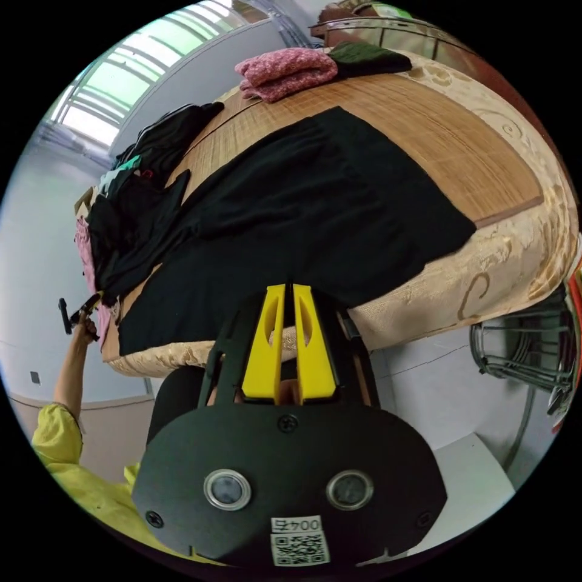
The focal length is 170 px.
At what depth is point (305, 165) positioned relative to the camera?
218 mm

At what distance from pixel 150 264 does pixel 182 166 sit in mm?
472

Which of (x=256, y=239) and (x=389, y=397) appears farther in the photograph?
(x=389, y=397)

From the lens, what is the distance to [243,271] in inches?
9.86

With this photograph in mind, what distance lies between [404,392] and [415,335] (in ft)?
2.172

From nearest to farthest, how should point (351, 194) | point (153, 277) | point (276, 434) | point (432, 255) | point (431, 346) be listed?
point (276, 434) → point (432, 255) → point (351, 194) → point (153, 277) → point (431, 346)

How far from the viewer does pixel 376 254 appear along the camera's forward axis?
6.88 inches

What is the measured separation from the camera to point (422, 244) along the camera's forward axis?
0.154 meters

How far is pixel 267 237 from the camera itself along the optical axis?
238mm

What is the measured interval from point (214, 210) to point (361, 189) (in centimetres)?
27.1

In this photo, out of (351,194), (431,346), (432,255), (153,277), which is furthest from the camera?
(431,346)

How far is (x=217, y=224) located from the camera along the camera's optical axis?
0.942 ft

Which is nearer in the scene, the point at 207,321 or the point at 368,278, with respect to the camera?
the point at 368,278

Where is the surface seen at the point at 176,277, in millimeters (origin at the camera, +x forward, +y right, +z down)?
(331, -265, -38)

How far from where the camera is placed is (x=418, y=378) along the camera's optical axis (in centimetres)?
58.9

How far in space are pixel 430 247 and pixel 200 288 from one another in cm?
35.9

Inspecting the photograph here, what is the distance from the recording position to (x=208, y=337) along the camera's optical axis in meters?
0.266

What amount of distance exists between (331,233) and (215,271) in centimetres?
20.5

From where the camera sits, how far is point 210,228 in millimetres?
293

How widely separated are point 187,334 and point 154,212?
21.24 inches

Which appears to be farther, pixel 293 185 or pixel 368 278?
pixel 293 185

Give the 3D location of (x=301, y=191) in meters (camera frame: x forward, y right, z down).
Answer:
(0.223, 0.012, -0.151)

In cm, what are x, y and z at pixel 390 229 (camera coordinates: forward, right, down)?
(17.1, 11.4, -7.6)
